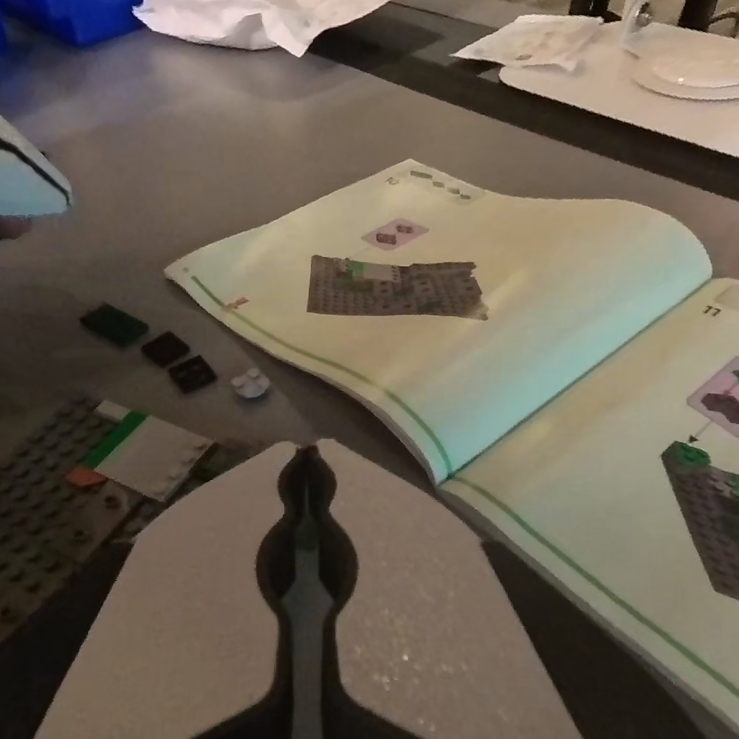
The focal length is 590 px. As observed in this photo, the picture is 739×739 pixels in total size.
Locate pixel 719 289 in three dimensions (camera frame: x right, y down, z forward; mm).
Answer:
(151, -29, 292)

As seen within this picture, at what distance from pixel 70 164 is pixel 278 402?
11.15 inches

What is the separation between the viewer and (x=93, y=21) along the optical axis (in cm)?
59.5

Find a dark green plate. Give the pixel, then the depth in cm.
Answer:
(114, 324), 28.1 cm

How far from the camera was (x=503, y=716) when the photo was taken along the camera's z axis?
6.4cm

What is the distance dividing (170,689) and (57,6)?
0.660 m

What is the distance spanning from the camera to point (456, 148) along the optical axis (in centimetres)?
41.5

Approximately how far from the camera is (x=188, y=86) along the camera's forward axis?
1.687 feet

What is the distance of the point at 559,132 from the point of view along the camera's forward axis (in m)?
0.426

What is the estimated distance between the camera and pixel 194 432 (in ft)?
0.754

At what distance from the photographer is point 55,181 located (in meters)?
0.230

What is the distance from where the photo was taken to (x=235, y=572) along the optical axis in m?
0.084

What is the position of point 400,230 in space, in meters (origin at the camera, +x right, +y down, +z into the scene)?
(0.013, -0.067, 0.343)
